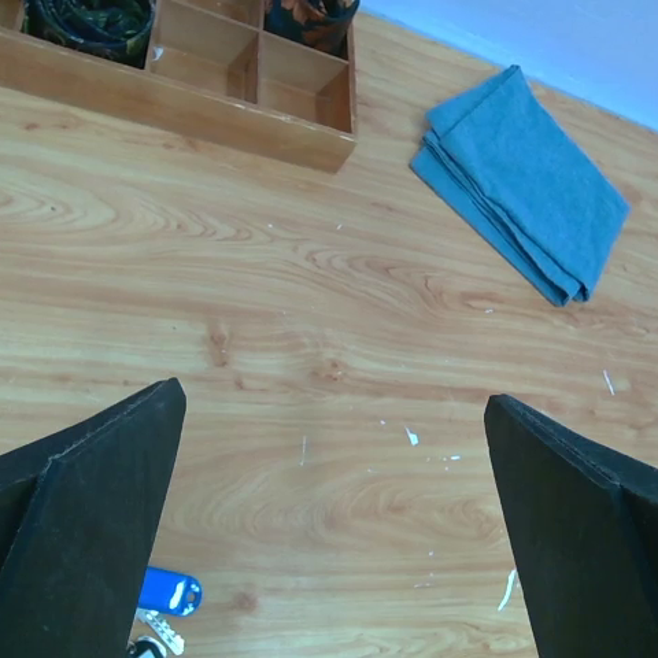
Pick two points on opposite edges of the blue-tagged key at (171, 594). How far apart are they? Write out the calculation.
Actual span ≈ 2.1 cm
Opposite edges: (167, 612), (176, 574)
Span in pixels = √((176 - 167)² + (612 - 574)²) = 39 px
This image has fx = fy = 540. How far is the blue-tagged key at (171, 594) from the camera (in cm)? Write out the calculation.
Distance = focal length × actual span / span in pixels = 540 × 2.1 / 39 = 29.1 cm
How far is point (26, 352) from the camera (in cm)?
33.3
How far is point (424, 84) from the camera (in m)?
0.596
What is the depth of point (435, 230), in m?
0.520
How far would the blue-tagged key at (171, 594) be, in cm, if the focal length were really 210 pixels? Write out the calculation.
Distance = focal length × actual span / span in pixels = 210 × 2.1 / 39 = 11.3 cm
